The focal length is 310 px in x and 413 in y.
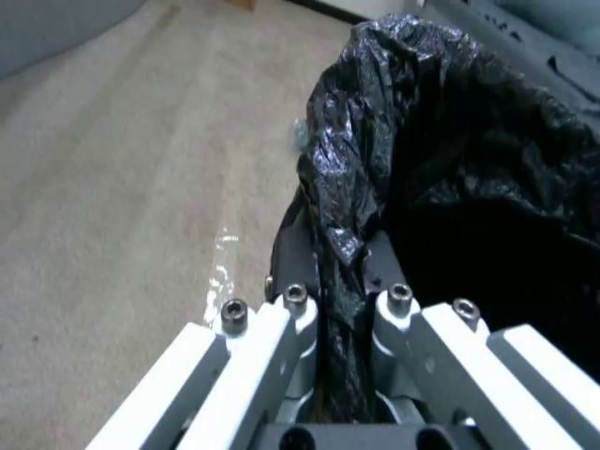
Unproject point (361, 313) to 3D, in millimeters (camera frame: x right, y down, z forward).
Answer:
(19, 21, 96)

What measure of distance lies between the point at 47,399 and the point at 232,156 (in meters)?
0.50

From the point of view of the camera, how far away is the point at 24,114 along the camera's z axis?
638mm

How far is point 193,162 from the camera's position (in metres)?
0.70

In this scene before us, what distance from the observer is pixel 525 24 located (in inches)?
48.94

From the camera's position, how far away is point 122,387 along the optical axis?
1.316 ft

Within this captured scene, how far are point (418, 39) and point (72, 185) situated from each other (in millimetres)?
643

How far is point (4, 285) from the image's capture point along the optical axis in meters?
0.43

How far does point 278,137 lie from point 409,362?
2.651 ft

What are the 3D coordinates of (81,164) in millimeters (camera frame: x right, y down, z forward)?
(-438, -88, 602)

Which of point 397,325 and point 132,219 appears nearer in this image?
point 397,325

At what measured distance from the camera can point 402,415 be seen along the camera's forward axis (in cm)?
9.4

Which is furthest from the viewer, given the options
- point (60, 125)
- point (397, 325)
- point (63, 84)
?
point (63, 84)

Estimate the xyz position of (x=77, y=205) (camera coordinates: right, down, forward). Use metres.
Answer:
(-0.402, -0.024, 0.544)

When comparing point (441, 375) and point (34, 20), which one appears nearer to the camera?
point (441, 375)

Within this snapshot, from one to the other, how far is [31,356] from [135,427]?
46.7 cm

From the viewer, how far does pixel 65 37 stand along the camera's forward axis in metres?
0.81

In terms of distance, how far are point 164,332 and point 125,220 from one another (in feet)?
0.65

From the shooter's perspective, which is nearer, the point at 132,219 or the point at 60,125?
the point at 132,219

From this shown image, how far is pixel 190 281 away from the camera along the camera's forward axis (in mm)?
522

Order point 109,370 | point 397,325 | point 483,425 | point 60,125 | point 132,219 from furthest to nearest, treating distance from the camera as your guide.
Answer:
point 60,125, point 132,219, point 109,370, point 397,325, point 483,425

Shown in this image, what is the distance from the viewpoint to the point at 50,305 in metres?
0.43

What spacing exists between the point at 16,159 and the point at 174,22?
2.457ft
